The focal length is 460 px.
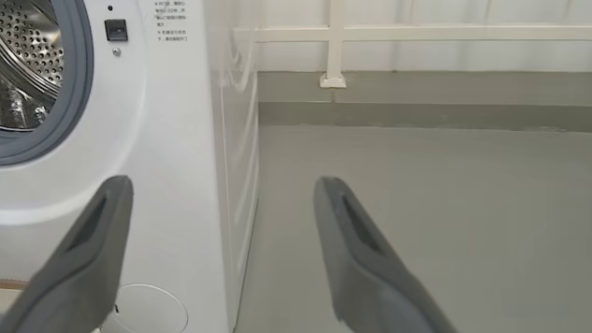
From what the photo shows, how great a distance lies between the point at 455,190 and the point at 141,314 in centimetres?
69.3

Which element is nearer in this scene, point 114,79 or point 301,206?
point 114,79

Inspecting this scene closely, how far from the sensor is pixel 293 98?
1.253 meters

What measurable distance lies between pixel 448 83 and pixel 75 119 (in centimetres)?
109.9

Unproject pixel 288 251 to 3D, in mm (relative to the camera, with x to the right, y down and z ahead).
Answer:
(-17, 149, 857)

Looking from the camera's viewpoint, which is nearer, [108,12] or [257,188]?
[108,12]

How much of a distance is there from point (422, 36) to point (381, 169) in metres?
0.410

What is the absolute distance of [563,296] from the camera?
2.639 feet

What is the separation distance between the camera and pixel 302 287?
791 millimetres

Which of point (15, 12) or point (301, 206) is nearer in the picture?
point (15, 12)

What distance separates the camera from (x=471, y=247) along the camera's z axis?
0.892 meters

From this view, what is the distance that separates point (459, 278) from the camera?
830 mm

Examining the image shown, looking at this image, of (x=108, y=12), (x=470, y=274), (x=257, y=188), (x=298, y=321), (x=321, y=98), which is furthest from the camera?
(x=321, y=98)

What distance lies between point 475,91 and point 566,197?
0.386 meters

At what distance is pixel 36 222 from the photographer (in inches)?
21.50

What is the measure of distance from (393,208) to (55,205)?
65.3cm

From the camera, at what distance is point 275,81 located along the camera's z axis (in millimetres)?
1346

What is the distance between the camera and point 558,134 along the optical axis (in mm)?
1248

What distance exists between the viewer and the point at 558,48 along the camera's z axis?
4.543 feet

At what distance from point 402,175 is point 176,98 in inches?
28.70

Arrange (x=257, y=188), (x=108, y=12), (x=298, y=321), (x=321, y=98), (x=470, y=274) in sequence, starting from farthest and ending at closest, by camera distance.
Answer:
(x=321, y=98), (x=257, y=188), (x=470, y=274), (x=298, y=321), (x=108, y=12)

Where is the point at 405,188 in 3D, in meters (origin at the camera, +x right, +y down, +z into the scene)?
(0.223, 0.043, 1.043)

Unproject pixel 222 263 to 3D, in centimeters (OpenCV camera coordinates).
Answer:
(-9.0, 11.6, 56.6)
